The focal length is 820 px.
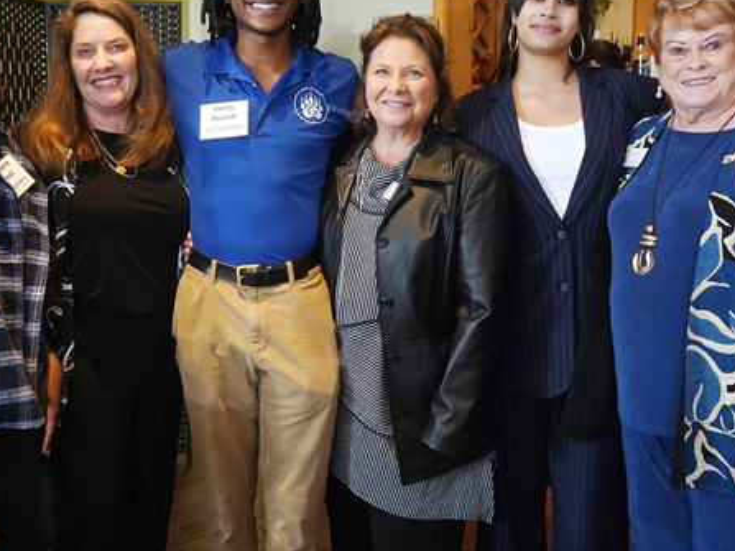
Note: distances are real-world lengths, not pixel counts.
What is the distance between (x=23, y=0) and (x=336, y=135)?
1749 mm

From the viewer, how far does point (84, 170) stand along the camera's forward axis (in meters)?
1.74

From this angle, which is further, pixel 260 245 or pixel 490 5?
pixel 490 5

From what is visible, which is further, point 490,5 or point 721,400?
point 490,5

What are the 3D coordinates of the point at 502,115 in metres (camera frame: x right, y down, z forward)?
(0.28, -0.34, 1.76)

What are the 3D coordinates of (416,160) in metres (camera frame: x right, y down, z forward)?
(0.10, -0.24, 1.68)

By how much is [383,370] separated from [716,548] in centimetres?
69

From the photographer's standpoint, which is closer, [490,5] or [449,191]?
[449,191]

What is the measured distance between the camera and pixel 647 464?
1.66m

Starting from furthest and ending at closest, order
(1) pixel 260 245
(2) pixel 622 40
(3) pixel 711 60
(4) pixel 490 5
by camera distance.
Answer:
1. (2) pixel 622 40
2. (4) pixel 490 5
3. (1) pixel 260 245
4. (3) pixel 711 60

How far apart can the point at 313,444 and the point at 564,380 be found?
55 centimetres

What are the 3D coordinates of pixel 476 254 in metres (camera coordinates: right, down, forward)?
(0.21, -0.04, 1.64)

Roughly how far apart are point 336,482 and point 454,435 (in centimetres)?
43

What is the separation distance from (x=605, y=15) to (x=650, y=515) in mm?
4936

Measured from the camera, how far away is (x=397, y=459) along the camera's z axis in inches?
68.7

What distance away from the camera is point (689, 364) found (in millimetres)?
1565

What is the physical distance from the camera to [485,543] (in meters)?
1.93

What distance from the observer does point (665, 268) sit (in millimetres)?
1559

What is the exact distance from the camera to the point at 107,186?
5.70ft

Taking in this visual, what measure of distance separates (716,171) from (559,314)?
1.36 ft

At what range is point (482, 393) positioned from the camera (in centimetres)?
170

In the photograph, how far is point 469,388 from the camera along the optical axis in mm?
1674

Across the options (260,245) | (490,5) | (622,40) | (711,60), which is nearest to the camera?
(711,60)
